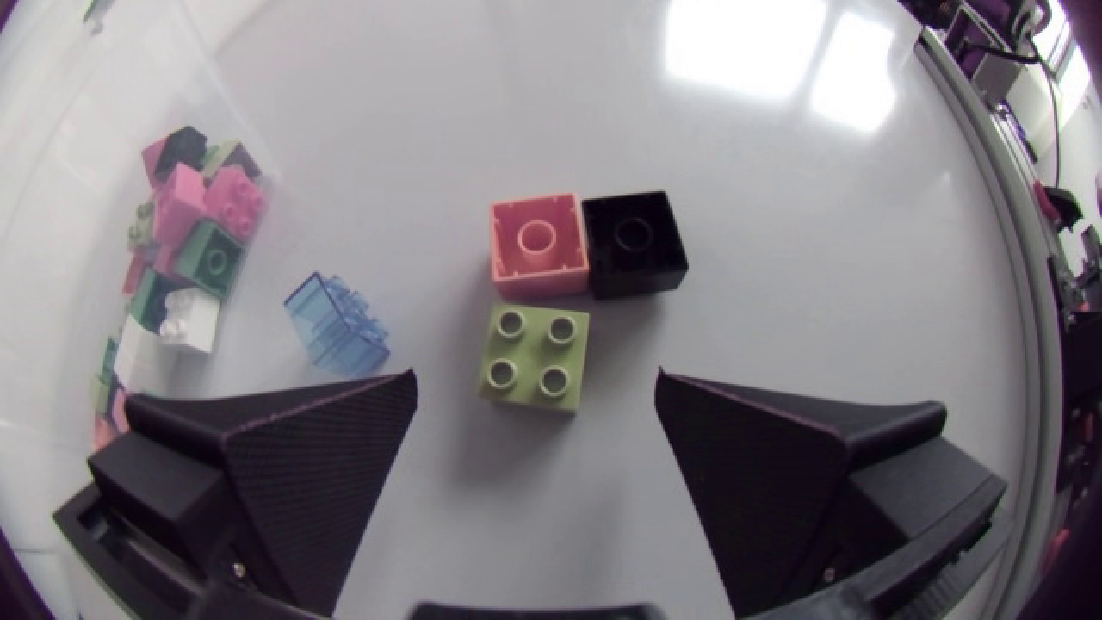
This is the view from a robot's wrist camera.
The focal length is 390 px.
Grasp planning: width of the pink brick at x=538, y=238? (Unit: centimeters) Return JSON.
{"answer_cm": 3.2}
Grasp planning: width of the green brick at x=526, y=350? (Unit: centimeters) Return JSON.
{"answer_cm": 3.1}
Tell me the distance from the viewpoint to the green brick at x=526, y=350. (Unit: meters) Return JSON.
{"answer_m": 0.120}
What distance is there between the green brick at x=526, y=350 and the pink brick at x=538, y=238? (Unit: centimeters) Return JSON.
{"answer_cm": 4.1}
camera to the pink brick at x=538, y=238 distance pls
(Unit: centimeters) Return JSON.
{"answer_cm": 13.7}
